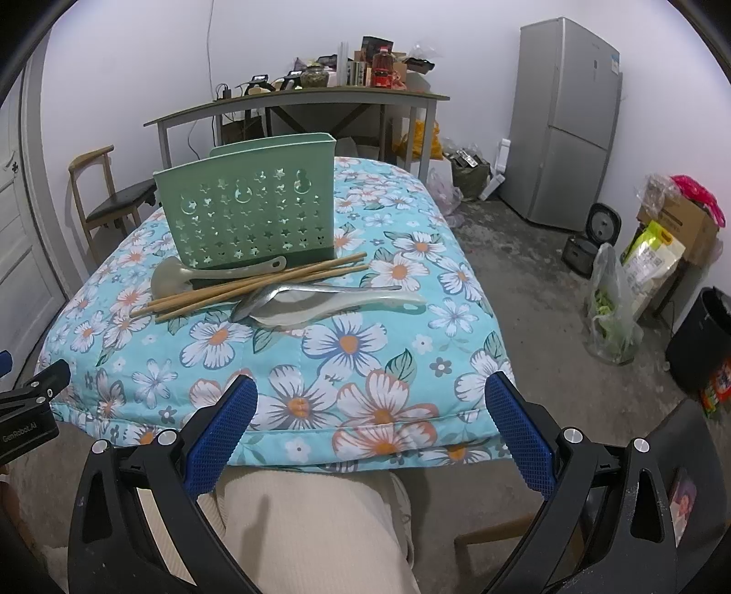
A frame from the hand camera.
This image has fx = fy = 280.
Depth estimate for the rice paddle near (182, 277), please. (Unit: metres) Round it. 0.25 m.
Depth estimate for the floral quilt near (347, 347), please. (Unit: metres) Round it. 0.22 m.
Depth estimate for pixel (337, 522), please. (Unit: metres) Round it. 0.15 m.
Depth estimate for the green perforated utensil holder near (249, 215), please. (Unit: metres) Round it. 0.25 m.
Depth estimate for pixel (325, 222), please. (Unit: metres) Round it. 0.28 m.
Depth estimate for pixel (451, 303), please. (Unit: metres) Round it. 0.27 m.
